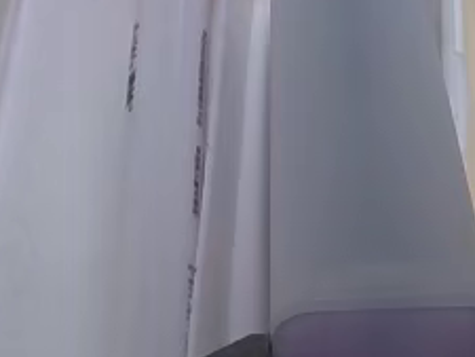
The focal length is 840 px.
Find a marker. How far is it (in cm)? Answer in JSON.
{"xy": [167, 74], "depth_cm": 14.5}
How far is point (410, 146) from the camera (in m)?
0.111
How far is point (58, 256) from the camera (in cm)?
14.0
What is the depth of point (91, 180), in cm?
14.4
